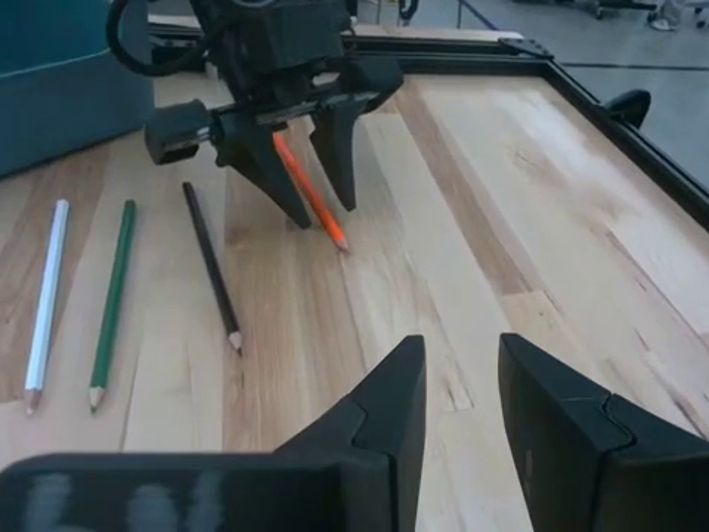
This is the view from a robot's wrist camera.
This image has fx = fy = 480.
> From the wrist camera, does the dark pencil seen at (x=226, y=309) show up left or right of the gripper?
left
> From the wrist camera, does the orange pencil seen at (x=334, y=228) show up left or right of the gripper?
left
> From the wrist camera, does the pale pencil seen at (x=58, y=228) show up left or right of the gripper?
left
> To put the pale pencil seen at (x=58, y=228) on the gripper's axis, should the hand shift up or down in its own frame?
down
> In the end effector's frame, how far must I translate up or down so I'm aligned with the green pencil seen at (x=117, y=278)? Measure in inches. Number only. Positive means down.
2.1
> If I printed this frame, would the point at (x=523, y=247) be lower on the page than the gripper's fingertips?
no
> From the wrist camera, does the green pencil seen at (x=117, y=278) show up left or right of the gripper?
left
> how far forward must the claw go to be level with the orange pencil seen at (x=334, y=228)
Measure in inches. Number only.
9.8
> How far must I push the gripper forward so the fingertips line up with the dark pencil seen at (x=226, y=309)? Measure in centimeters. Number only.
16.7
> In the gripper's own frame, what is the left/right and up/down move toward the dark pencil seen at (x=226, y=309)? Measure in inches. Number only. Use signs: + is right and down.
(-5.0, 2.7)
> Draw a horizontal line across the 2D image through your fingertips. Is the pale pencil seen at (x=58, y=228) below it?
no
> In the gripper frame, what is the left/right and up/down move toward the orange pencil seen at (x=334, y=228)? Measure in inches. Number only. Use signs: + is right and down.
(-2.9, 1.6)
